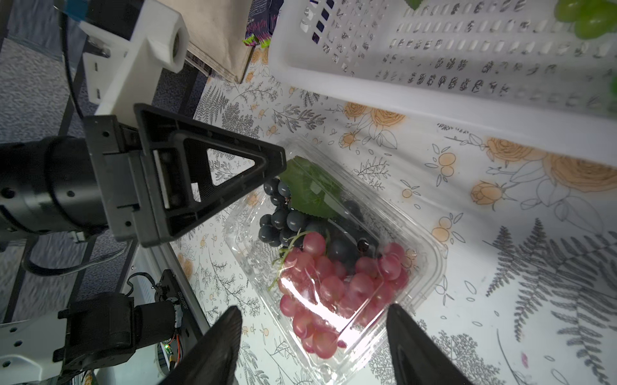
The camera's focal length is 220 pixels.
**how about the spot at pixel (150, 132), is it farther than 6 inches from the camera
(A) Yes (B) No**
(B) No

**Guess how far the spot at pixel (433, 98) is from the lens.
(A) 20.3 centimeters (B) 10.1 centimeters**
(B) 10.1 centimeters

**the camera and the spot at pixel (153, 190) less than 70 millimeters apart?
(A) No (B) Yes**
(A) No

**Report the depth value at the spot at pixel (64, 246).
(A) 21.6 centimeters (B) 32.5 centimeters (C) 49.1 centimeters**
(C) 49.1 centimeters

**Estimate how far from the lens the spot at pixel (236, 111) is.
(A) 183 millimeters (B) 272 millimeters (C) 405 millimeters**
(C) 405 millimeters

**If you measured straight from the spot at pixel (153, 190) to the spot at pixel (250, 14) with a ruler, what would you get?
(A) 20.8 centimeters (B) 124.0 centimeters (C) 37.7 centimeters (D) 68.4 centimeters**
(C) 37.7 centimeters

